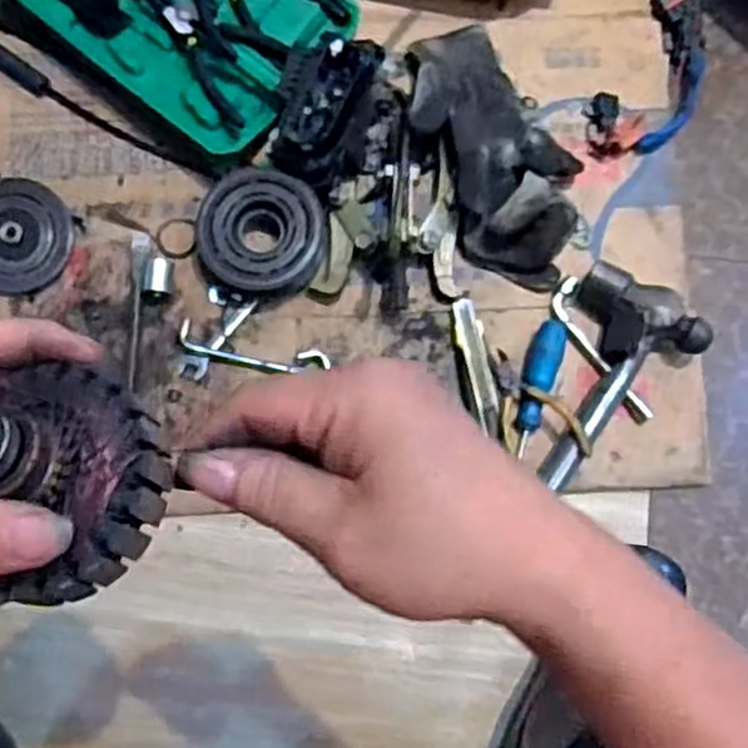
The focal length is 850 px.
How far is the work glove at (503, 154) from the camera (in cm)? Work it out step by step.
Opposite edges: (438, 36), (543, 283)
Actual span ~ 24.4 cm
Span in pixels = sqrt((543 - 438)**2 + (283 - 36)**2) = 268 px
Depth = focal length * actual span / span in pixels = 850 * 24.4 / 268 = 77.4 cm
